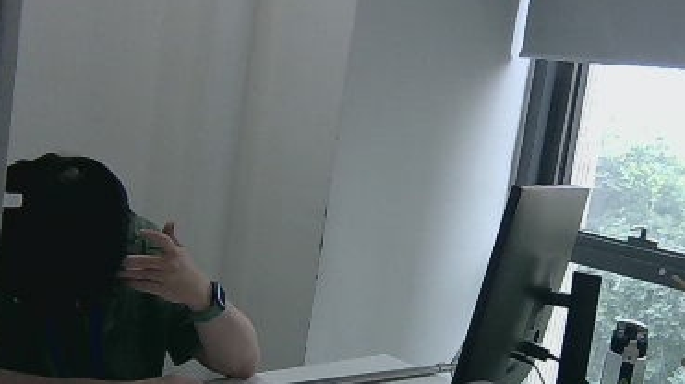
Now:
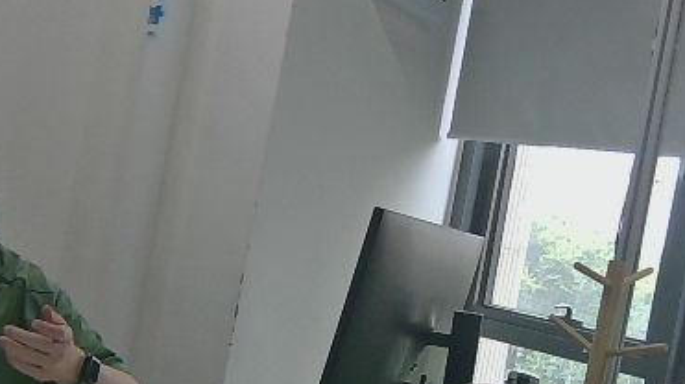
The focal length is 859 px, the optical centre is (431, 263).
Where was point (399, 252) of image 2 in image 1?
[529, 221]
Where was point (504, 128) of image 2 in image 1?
[580, 46]
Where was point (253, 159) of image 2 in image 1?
[333, 92]
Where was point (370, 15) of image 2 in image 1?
out of view
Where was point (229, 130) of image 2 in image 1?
[307, 61]
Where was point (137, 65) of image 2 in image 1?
out of view
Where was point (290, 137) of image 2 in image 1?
[369, 67]
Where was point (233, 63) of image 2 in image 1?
out of view
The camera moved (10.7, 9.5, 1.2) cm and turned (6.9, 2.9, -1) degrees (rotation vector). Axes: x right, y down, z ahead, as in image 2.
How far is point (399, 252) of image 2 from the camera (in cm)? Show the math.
Match in image 1: (529, 221)
Lens distortion: small
Corrected for the turn = (529, 221) rotated by (-6.9, -2.9, 1) degrees = (485, 326)
Disparity in x = 485 - 399 = 86 px
Pixels from centre = 485 - 431 = 54 px
Depth = (focal length * move right - pixels from centre * move ahead) / disparity = (859 * 10.7 - 54 * 1.2) / 86 = (9191.3 - 64.8) / 86 = 9126.5 / 86 = 106.1 cm
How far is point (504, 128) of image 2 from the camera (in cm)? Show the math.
Match in image 1: (580, 46)
Lens distortion: small
Corrected for the turn = (580, 46) rotated by (-6.9, -2.9, 1) degrees = (535, 157)
Disparity in x = 535 - 504 = 31 px
Pixels from centre = 535 - 431 = 104 px
Depth = (focal length * move right - pixels from centre * move ahead) / disparity = (859 * 10.7 - 104 * 1.2) / 31 = (9191.3 - 124.8) / 31 = 9066.5 / 31 = 292.5 cm
